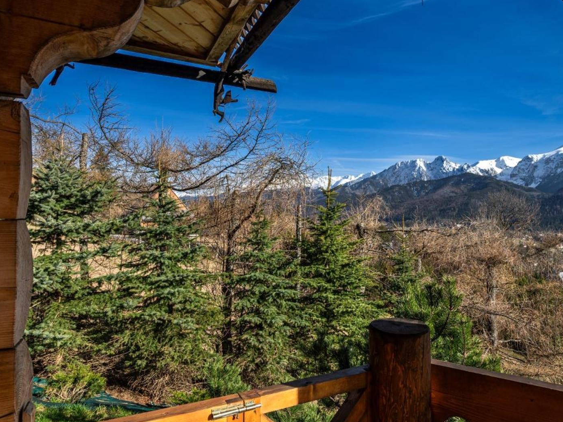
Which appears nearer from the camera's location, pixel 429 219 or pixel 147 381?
pixel 147 381

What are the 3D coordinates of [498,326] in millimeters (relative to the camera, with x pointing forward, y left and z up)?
(10010, -6457, -3425)

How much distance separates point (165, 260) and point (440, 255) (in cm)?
1006

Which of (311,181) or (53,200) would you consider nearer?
(53,200)

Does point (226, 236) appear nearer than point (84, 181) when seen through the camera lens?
No

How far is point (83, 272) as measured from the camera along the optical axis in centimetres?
645

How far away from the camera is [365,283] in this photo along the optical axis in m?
8.22

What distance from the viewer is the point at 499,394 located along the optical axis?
1.11 m

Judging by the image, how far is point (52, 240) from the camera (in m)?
6.28

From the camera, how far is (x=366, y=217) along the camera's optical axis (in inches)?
527

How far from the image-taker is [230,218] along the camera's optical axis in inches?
365

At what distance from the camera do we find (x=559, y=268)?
1295 centimetres

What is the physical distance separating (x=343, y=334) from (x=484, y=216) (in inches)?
462

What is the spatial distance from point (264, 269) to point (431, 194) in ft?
218

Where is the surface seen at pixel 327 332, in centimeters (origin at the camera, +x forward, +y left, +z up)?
(743, -102, -256)

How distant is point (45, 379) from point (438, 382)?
650cm

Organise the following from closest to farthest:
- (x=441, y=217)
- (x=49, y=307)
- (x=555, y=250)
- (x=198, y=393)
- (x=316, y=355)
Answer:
(x=316, y=355), (x=198, y=393), (x=49, y=307), (x=555, y=250), (x=441, y=217)

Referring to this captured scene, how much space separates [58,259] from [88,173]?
2.19 metres

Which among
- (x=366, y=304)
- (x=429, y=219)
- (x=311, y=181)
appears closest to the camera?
(x=366, y=304)

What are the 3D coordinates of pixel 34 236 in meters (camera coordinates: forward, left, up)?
(6.08, 3.96, -0.41)

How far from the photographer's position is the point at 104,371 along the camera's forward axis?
21.9ft

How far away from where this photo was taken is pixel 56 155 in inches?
293

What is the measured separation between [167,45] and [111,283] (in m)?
6.02
